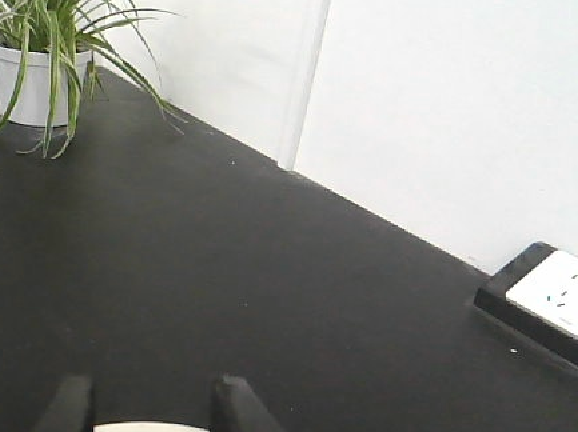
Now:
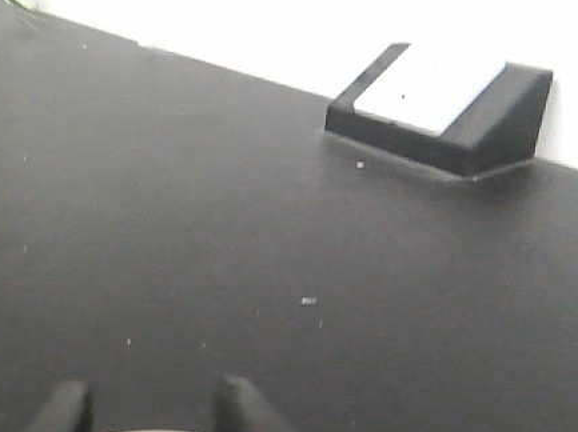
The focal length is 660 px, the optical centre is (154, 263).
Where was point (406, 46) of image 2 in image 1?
[552, 249]
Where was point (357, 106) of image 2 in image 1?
[508, 295]
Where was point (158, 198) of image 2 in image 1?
[364, 364]
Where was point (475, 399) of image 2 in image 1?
out of view
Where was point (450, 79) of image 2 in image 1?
out of view
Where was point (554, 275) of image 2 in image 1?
out of view
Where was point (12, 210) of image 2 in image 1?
[260, 364]
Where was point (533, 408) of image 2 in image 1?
out of view
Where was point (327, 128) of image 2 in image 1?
[476, 303]
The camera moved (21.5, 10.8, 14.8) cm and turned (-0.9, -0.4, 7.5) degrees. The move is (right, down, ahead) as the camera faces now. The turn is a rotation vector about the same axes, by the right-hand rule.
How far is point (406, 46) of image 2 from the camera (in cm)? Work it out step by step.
Match in image 1: (552, 249)
Lens distortion: small
Without the rotation = (552, 249) rotated by (0.9, 0.4, -7.5) degrees = (553, 186)
Shift in x = 553 - 406 = 147 px
Pixels from centre = 553 - 154 = 399 px
Depth = (focal length × move right - pixels from centre × move ahead) / shift = (660 × 21.5 - 399 × 14.8) / 147 = (14190 - 5905.2) / 147 = 8284.8 / 147 = 56.4 cm
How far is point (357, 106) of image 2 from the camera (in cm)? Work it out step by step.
Match in image 1: (508, 295)
Lens distortion: small
Without the rotation = (508, 295) rotated by (0.9, 0.4, -7.5) degrees = (514, 238)
Shift in x = 514 - 357 = 157 px
Pixels from centre = 514 - 154 = 360 px
Depth = (focal length × move right - pixels from centre × move ahead) / shift = (660 × 21.5 - 360 × 14.8) / 157 = (14190 - 5328) / 157 = 8862 / 157 = 56.4 cm
